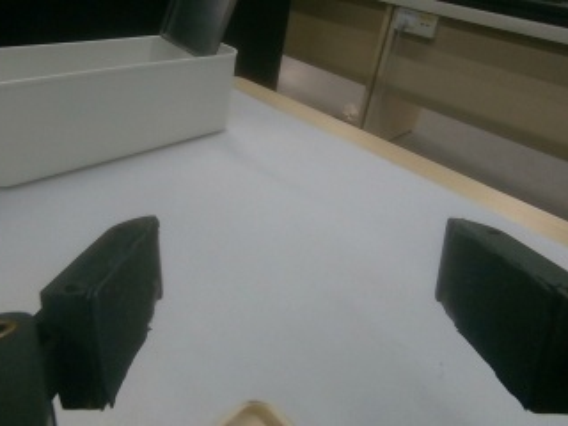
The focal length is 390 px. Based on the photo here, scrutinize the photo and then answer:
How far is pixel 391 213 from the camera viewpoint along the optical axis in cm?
37.4

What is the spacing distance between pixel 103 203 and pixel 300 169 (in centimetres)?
20.2

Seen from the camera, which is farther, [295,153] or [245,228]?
[295,153]

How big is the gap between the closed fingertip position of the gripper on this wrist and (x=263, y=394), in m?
0.14

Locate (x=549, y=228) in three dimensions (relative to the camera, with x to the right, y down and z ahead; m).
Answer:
(0.285, 0.016, 0.429)

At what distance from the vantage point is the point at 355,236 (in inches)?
13.32

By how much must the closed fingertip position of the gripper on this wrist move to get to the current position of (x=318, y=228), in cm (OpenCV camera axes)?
(2.7, 0.7, 22.8)

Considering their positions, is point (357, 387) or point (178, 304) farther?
point (178, 304)

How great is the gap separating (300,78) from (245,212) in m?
2.57

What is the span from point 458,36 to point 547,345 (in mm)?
1700

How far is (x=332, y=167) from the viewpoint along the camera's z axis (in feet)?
1.42

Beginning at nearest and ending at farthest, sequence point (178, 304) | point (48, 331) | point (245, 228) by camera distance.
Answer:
point (48, 331)
point (178, 304)
point (245, 228)

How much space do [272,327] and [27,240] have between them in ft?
0.65

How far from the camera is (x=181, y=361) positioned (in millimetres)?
221

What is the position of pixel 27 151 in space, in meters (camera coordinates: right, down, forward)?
(-0.222, -0.053, 0.320)

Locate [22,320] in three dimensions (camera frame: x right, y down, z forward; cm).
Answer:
(-4.3, 1.7, 6.0)

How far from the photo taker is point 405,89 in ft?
5.65

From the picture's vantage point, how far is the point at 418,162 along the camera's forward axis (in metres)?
0.52

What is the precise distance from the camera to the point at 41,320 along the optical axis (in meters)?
0.06

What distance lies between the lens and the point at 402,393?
8.83 inches

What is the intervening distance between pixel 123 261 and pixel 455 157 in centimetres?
227.1

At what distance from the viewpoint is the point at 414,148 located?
215.4 centimetres

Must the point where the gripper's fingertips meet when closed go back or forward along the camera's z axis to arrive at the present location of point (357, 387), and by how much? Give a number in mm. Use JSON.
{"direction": "forward", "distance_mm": 111}

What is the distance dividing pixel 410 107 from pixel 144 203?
2084 mm

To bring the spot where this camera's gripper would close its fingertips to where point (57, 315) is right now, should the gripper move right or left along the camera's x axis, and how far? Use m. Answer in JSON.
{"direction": "left", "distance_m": 0.040}

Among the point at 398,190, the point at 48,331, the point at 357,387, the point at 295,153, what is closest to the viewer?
the point at 48,331
